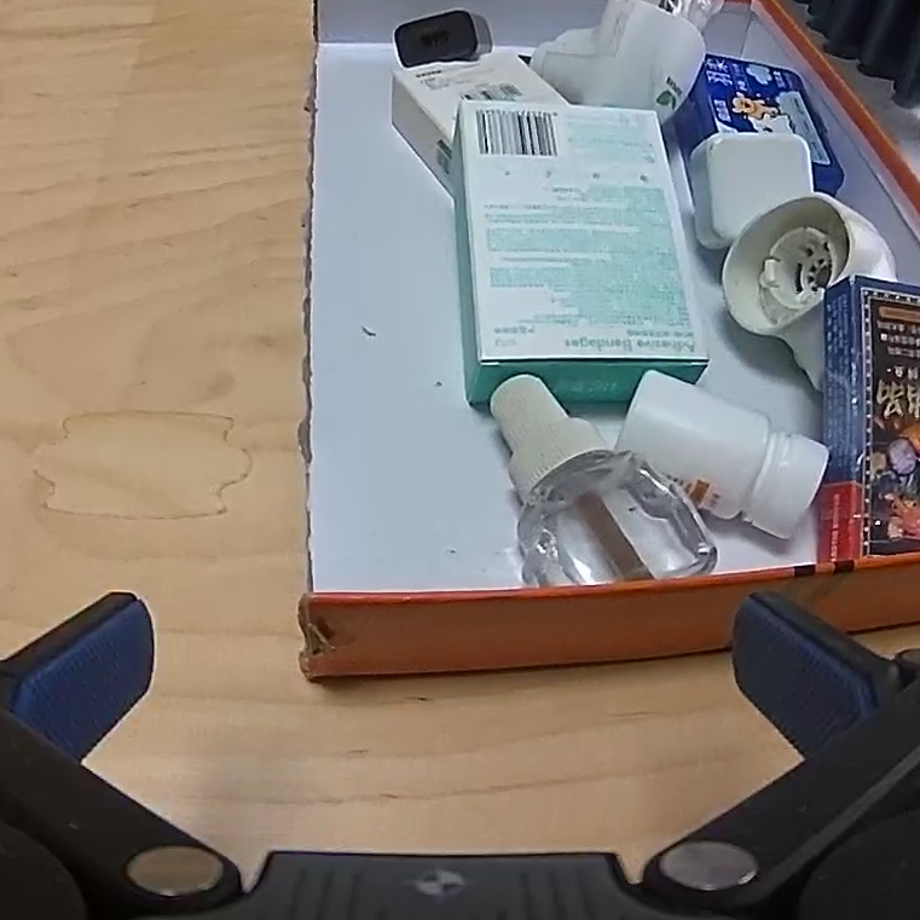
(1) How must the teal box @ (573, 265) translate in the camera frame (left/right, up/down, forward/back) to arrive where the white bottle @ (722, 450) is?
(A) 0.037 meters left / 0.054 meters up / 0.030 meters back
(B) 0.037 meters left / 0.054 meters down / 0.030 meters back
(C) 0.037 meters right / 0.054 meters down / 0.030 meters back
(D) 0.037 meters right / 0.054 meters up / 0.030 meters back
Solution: C
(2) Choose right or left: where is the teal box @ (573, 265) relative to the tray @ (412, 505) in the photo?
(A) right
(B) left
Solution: A
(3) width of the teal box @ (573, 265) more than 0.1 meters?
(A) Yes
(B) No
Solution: B
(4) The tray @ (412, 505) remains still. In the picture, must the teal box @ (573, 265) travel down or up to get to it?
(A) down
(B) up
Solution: A
